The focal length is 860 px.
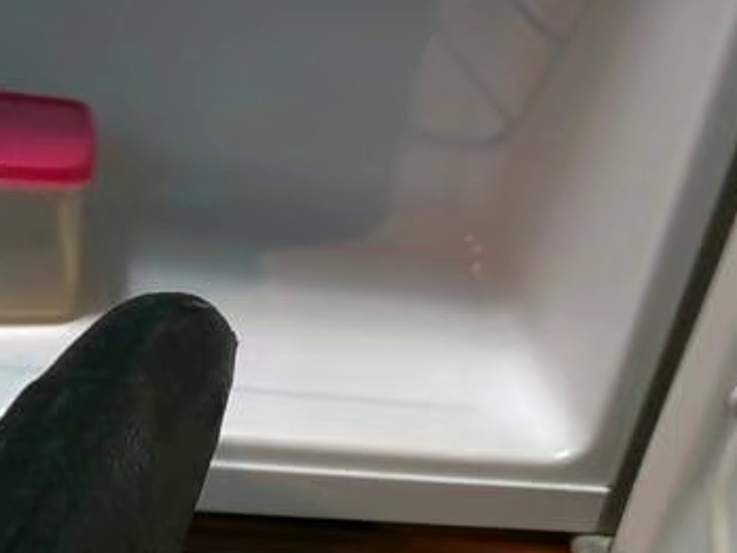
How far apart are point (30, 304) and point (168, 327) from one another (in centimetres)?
28.4

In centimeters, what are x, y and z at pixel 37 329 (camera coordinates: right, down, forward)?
(-13.1, 2.1, 35.0)

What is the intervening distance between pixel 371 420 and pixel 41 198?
0.15 meters

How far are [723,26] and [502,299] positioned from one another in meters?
0.19

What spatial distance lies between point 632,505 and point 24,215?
0.24m

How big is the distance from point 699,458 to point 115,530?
0.15 m

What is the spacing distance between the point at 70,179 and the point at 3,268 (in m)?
0.05

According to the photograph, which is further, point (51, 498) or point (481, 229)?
point (481, 229)

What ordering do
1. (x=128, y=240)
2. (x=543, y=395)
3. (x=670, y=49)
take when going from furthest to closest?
1. (x=128, y=240)
2. (x=543, y=395)
3. (x=670, y=49)

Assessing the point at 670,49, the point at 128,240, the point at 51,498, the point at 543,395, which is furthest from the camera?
the point at 128,240

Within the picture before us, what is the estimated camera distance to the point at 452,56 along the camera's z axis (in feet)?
1.45

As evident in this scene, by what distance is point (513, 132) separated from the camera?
1.486 ft

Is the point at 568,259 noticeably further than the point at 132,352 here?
Yes

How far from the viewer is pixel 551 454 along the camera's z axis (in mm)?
323

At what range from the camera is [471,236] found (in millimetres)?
470

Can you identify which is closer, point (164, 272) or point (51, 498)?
point (51, 498)

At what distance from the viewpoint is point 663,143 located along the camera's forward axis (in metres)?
0.29

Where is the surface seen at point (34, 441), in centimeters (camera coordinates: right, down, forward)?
(-2.5, 1.2, 6.6)

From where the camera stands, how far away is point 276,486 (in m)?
0.31

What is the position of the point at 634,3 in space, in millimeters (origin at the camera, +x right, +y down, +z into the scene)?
(103, -106, 324)

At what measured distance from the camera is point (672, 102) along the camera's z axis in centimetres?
28.7

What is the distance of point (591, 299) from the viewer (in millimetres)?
335

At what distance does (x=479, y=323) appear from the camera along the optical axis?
414 millimetres
